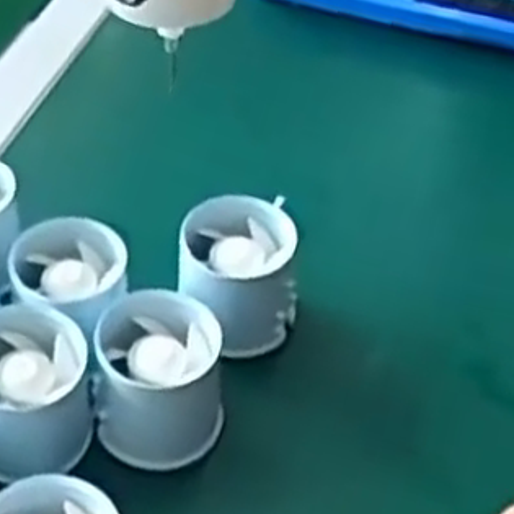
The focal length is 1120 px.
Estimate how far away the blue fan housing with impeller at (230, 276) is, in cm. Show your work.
Edges: (235, 194), (235, 360)
Actual size ≈ 7.5 cm
Size in the image = 360 - 194 = 166 px
Distance = focal length * actual size / size in the image = 1120 * 7.5 / 166 = 50.6 cm
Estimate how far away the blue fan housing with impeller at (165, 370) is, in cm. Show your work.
Edges: (157, 289), (157, 472)
Actual size ≈ 7.6 cm
Size in the image = 472 - 289 = 183 px
Distance = focal length * actual size / size in the image = 1120 * 7.6 / 183 = 46.5 cm
